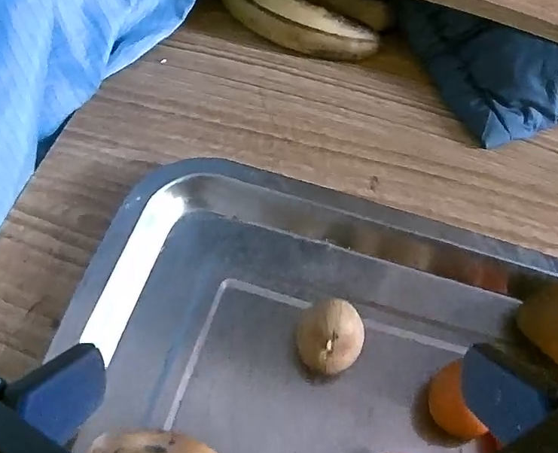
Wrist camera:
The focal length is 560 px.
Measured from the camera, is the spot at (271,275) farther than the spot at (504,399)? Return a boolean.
true
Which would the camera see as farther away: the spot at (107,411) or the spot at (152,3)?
Probably the spot at (152,3).
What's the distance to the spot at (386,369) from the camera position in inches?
Estimated at 9 inches.
